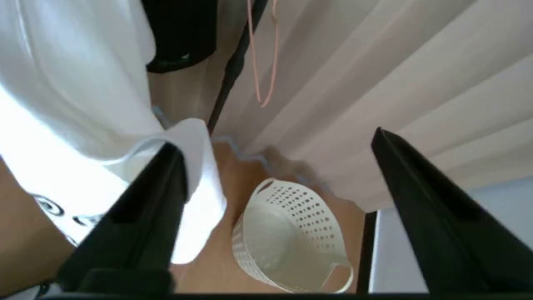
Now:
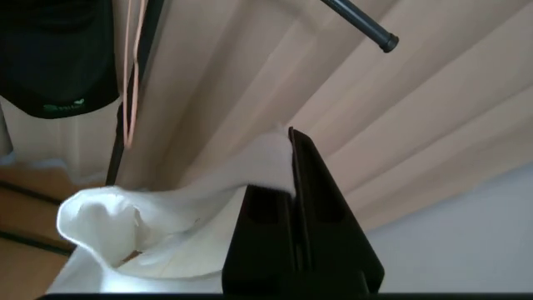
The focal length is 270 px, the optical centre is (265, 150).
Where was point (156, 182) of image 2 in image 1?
[239, 132]
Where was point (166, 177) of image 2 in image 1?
[249, 127]
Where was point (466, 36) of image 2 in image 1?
out of view
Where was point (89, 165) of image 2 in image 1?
[181, 114]
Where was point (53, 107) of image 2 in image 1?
[164, 62]
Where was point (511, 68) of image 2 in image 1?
out of view
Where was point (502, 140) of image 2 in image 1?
out of view
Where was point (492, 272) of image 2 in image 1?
out of view
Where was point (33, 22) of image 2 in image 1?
out of view
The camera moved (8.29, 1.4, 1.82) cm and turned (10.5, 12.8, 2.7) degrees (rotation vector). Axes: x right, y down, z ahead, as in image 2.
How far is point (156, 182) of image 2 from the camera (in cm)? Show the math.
Match in image 1: (239, 132)
Lens distortion: small
With the camera's turn undone = (239, 132) rotated by (-10.5, -12.8, -2.7) degrees = (176, 185)
Shift in x = 176 − 156 = 20 px
Pixels from centre = 176 − 265 = -89 px
Depth = (focal length × move right − pixels from centre × move ahead) / shift = (270 × 8.29 − (-89) × 1.82) / 20 = (2238.3 − (-161.98)) / 20 = 2400.28 / 20 = 120.0 cm
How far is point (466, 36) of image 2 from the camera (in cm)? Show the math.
Match in image 1: out of view, so can't triangulate
Estimated depth ≈ 57.6 cm
